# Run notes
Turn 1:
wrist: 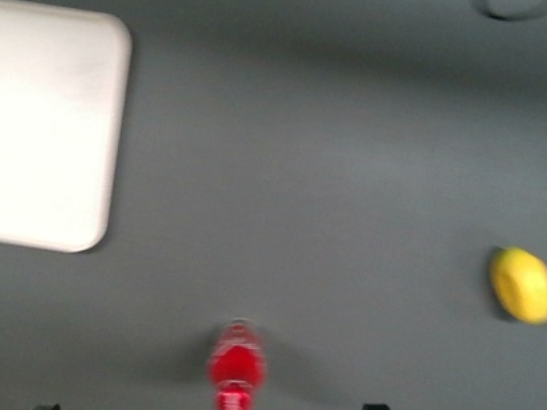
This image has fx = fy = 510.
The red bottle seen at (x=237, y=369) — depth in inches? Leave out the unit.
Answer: 17.9
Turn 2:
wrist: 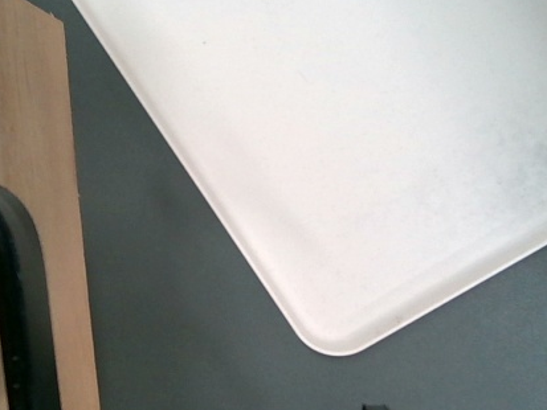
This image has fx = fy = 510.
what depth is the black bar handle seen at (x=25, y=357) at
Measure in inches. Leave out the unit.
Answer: 4.1
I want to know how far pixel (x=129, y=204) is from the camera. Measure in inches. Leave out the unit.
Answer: 15.1
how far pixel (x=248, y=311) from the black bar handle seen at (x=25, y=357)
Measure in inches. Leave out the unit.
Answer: 11.3
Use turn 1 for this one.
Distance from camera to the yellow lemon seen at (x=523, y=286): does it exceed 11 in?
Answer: yes
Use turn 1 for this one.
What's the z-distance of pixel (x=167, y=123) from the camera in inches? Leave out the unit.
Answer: 23.0
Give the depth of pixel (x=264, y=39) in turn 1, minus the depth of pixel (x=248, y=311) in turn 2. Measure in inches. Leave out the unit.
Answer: 8.0
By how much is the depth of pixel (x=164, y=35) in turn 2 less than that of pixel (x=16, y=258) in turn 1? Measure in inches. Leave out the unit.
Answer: 8.4
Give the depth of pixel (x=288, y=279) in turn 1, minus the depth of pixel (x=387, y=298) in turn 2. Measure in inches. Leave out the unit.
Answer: 8.7
